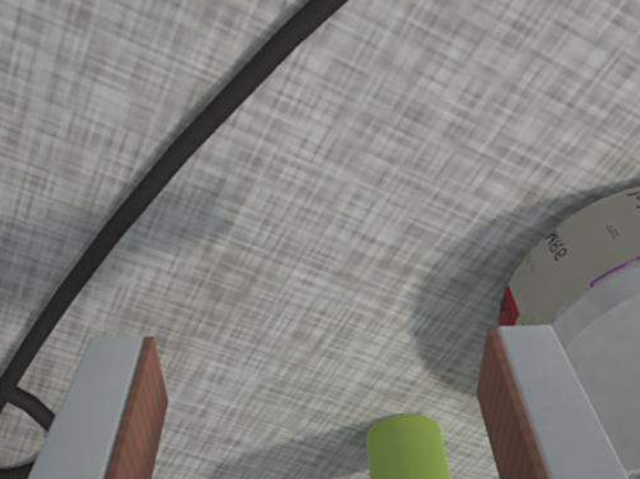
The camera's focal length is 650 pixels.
**Question:** How far does the cylinder at pixel <410, 478> lie from the point of view of this shot, in millimeters? A rough figure will do. Reply in plain English.
**Answer:** 211mm, roughly.

**Question:** Let me check the distance from point <589, 253> to the cylinder at pixel <410, 478>. (Unit: millimeters) A rough figure will do. Reply in plain English.
**Answer:** Somewhere around 95mm.

**Question:** Next: depth of point <462, 292> minus depth of point <402, 91>. (Unit: millimeters) A rough figure will do. Reply in plain English.
**Answer:** Roughly 40mm.

**Question:** Let me know the depth of point <262, 80>. (Unit: millimeters) A rough figure will do. Reply in plain English.
**Answer:** It's roughly 150mm from the lens.

